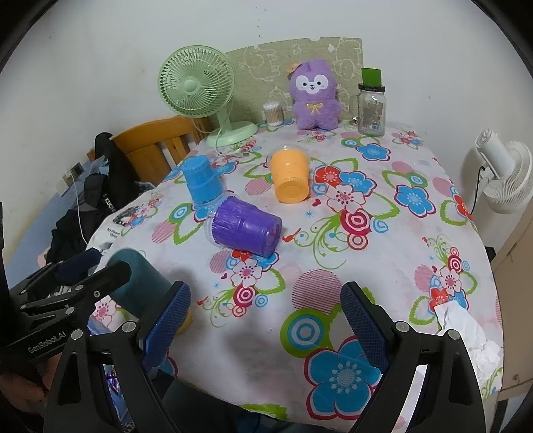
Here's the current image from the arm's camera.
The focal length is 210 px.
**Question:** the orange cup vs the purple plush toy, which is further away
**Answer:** The purple plush toy.

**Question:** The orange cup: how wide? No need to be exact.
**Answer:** 0.06 m.

